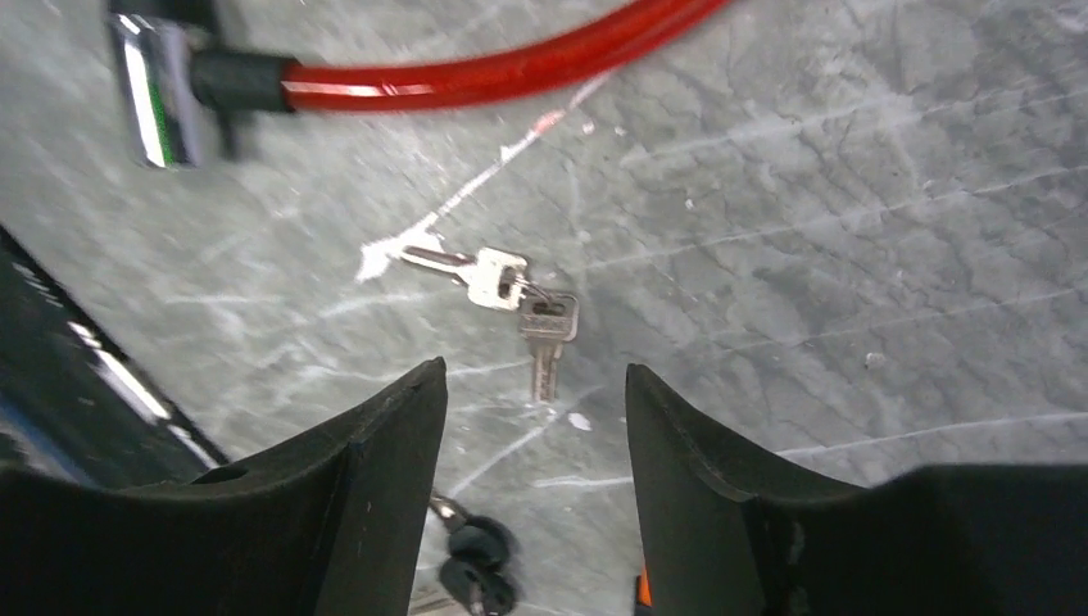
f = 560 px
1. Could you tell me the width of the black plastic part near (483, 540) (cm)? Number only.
2.3
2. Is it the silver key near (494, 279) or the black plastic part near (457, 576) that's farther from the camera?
black plastic part
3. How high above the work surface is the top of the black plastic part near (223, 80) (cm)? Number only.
1.7
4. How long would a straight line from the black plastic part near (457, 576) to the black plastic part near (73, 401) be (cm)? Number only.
17.5
